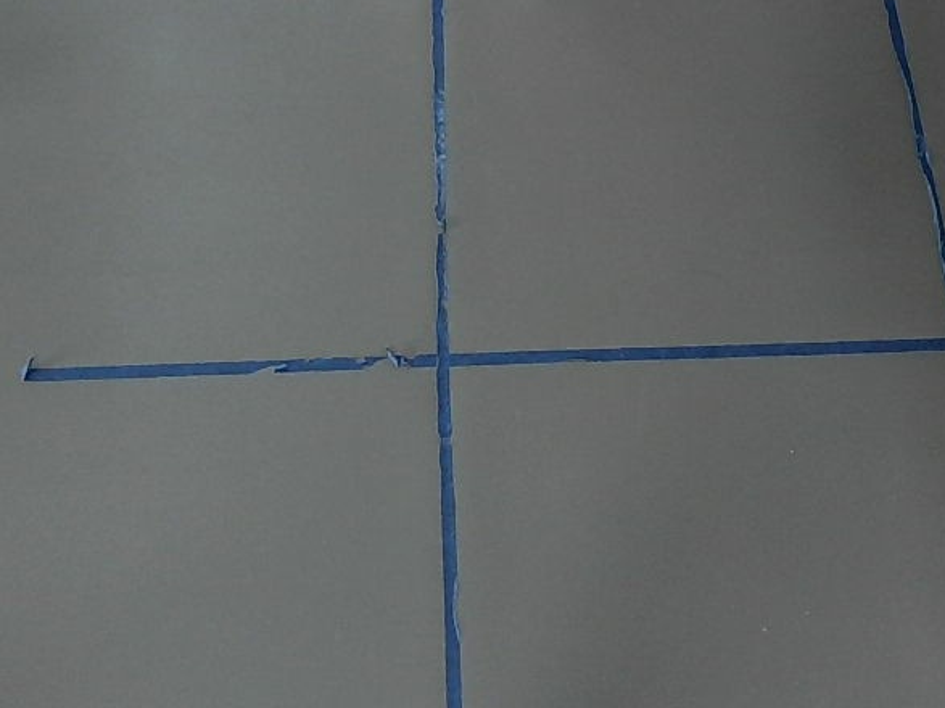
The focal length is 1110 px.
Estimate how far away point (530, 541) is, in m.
0.784
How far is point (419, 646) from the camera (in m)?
0.757
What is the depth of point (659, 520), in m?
0.795
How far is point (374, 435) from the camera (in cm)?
81.4
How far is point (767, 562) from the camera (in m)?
0.787
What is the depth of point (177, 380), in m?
0.824
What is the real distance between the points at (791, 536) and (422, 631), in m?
0.270
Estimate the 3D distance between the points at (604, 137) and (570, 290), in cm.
14.0
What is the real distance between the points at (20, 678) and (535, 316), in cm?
43.0
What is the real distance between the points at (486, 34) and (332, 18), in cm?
13.5
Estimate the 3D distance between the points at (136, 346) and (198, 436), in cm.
8.9
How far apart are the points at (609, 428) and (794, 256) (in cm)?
20.8
